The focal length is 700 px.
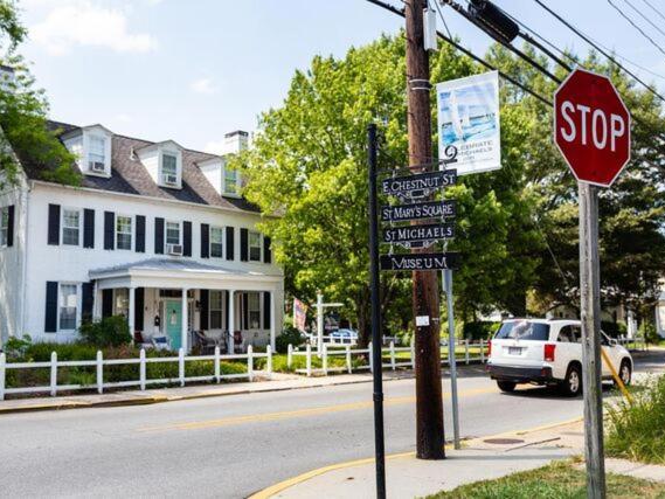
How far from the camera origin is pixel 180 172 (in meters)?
31.2

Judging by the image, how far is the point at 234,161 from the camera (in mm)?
30613

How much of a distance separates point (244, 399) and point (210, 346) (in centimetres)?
1241

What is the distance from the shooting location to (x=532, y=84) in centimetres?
4351

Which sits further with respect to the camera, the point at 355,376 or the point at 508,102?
the point at 508,102

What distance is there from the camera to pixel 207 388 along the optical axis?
18959 millimetres

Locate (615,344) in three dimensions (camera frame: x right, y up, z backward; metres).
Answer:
(7.77, -2.60, -19.35)

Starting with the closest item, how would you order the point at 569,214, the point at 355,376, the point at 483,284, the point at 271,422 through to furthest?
the point at 271,422 → the point at 355,376 → the point at 483,284 → the point at 569,214

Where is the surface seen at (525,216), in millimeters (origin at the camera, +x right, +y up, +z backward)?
(8664, 1472, -31564)

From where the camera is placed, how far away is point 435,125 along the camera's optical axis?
25514 mm

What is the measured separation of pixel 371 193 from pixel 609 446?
17.8 feet

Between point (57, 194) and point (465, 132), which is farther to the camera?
point (57, 194)

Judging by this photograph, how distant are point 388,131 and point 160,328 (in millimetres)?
12738

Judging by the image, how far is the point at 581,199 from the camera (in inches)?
196

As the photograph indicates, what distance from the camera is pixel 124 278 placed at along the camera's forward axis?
84.2ft

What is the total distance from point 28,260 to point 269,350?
10321mm

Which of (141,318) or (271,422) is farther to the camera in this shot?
(141,318)

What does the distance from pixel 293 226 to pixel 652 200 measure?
23508 millimetres

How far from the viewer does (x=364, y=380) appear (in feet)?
71.8

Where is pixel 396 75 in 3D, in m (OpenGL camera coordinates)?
(2.33, 6.33, -25.42)

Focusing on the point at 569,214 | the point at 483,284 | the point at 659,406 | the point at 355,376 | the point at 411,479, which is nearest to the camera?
the point at 411,479

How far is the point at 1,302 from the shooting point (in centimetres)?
2627

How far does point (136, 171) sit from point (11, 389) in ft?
50.8
